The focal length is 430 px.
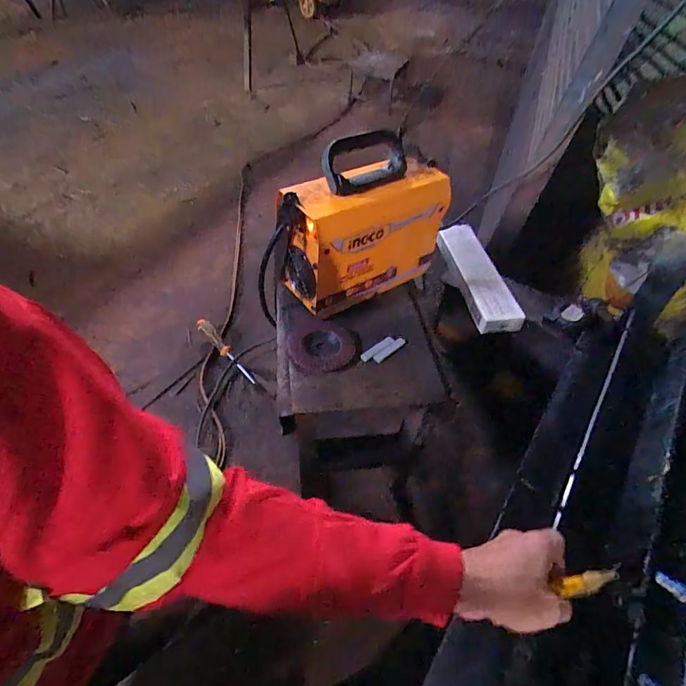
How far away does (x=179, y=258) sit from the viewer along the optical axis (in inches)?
46.90

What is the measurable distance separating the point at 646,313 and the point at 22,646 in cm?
82.6

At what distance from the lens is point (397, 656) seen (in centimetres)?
43.7

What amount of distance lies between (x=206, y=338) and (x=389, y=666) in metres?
0.751

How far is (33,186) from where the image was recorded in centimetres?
141.2

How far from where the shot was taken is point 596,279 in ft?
3.359

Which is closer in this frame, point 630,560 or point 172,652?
point 172,652

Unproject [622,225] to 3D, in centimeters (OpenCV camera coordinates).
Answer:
(58.4, -24.5, 89.8)

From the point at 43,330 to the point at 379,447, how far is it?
1.939 ft

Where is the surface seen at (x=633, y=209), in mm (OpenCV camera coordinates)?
(582, -267, 860)

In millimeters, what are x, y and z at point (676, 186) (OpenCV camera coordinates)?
(619, -290, 798)

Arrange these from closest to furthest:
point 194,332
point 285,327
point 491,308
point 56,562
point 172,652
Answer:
point 56,562 < point 172,652 < point 285,327 < point 491,308 < point 194,332

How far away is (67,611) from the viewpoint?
11.42 inches

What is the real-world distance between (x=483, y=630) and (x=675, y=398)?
1.271 feet

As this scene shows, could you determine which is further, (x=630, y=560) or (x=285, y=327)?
(x=285, y=327)

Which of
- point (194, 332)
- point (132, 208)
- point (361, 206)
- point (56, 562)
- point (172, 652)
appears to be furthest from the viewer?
point (132, 208)

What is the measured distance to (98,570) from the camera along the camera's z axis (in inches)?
9.14

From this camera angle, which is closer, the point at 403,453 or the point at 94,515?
the point at 94,515

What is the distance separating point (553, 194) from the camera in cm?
89.3

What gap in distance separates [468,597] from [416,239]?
51.5cm

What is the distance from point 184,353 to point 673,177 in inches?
41.59

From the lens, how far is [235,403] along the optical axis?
93.7 centimetres

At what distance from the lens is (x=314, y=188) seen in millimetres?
607
